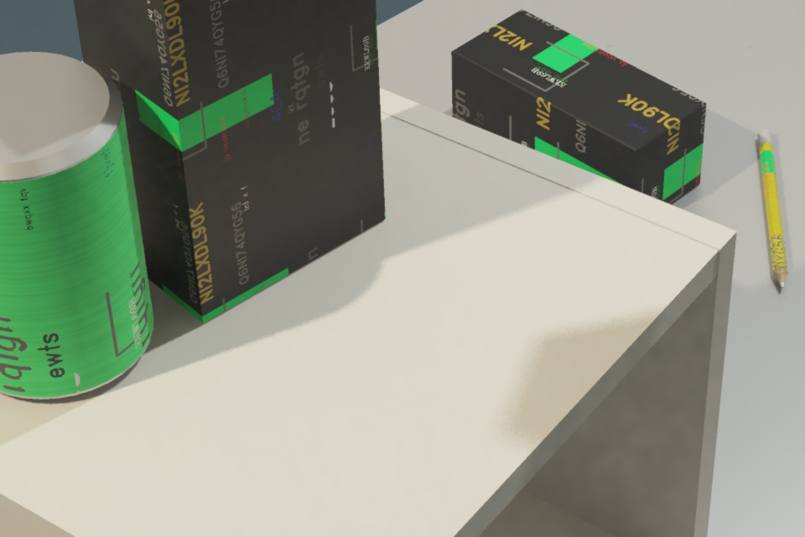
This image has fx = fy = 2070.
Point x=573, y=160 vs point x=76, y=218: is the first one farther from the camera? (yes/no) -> Yes
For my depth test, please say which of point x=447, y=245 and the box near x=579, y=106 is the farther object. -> The box near x=579, y=106
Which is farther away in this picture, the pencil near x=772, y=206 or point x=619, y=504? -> The pencil near x=772, y=206
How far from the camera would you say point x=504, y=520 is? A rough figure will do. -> Approx. 97 centimeters
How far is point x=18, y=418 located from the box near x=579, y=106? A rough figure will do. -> Approx. 48 centimeters
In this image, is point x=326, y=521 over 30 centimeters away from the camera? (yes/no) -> Yes
